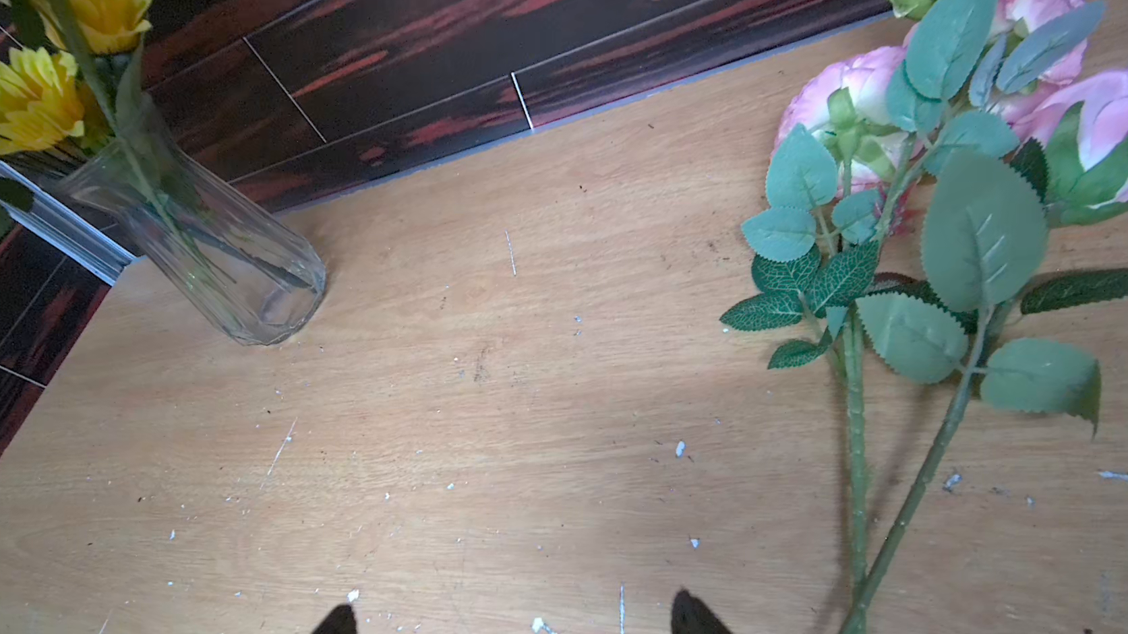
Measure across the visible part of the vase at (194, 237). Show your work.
Physical size ≈ 8.4 cm
Opposite edges: (163, 272), (237, 191)
Apparent size = √((237 - 163)² + (272 - 191)²) = 110 px
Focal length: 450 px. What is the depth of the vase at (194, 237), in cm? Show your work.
Distance = focal length · physical size / apparent size = 450 · 8.4 / 110 = 34.4 cm
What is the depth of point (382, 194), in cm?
49.1
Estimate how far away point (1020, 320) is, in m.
0.213
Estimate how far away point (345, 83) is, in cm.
45.0
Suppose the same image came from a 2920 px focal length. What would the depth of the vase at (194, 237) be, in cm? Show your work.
Distance = focal length · physical size / apparent size = 2920 · 8.4 / 110 = 223.0 cm
